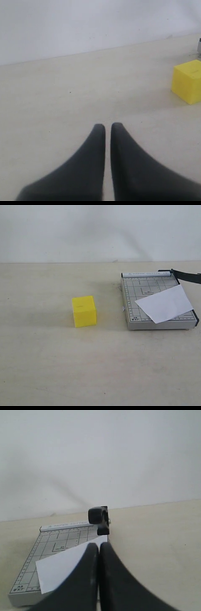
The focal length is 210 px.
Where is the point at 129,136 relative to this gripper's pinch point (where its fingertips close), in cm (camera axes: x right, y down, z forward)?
(0.8, -1.0, -2.3)

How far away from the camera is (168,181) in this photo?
0.061 m

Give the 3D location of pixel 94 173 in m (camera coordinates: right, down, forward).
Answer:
(-0.002, 0.023, 0.067)

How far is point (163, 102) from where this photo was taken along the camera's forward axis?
412 millimetres

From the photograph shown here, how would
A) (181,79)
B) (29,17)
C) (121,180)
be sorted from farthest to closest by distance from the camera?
(29,17), (181,79), (121,180)

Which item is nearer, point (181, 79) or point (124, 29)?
point (181, 79)

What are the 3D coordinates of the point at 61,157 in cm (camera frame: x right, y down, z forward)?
(-6.1, 8.9, 32.9)

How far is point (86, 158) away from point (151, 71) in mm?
468

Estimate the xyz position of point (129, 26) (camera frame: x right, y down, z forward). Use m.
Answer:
(0.092, -0.233, 0.640)

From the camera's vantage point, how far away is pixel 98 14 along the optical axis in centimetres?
59.9

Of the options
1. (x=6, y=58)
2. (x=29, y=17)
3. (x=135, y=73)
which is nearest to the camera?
(x=135, y=73)

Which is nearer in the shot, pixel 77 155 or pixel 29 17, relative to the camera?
pixel 77 155

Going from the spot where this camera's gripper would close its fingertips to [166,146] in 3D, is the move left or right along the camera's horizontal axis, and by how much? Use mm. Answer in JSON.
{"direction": "right", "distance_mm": 98}

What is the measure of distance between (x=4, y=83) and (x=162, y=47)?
18.22 inches

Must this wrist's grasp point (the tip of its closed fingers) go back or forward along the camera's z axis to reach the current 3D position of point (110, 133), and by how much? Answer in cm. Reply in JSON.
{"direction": "forward", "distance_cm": 23.7}

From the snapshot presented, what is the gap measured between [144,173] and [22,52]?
0.633m

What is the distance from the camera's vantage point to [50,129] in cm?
38.3

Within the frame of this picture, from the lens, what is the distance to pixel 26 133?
1.246 feet

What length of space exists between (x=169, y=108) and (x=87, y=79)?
215mm

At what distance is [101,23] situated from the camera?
618 millimetres

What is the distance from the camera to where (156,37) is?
681 mm

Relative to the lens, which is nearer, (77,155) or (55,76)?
(77,155)

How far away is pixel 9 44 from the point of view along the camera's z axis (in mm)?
604

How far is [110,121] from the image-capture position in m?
0.382

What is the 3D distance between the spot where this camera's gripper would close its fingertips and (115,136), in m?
0.023

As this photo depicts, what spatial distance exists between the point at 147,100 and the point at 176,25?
384 mm

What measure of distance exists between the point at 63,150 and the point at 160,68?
1.067 feet
